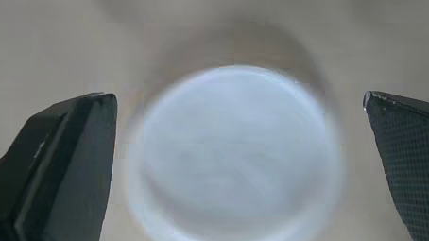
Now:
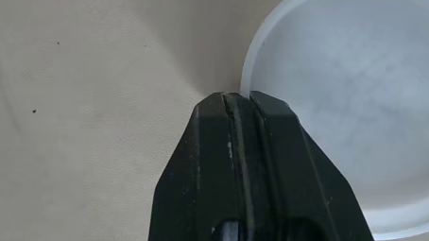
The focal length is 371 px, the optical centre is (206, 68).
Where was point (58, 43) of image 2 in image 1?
out of view
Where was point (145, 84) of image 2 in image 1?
[69, 76]
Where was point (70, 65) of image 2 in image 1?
[4, 52]
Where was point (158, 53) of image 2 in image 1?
[82, 50]
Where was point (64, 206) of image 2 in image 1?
out of view
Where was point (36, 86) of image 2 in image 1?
out of view
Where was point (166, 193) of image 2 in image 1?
on the gripper
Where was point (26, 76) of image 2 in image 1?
out of view
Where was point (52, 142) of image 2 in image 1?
out of view
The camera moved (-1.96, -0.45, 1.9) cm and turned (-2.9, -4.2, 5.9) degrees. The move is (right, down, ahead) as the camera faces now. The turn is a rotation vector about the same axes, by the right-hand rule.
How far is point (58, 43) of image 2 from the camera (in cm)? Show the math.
In image 1: out of view, so can't triangulate
Depth by eye: about 11.4 cm
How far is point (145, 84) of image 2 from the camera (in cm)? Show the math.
In image 1: (69, 76)
Lens distortion: small
Without the rotation = (69, 76) rotated by (2.9, 4.2, -5.9) degrees = (100, 70)
Disparity in x = 100 - 145 = -45 px
Pixels from centre = 100 - 206 = -106 px
Depth = (focal length * move right - pixels from centre * move ahead) / disparity = (371 * (-1.96) - (-106) * 1.9) / (-45) = (-727.16 - (-201.4)) / (-45) = -525.76 / (-45) = 11.7 cm
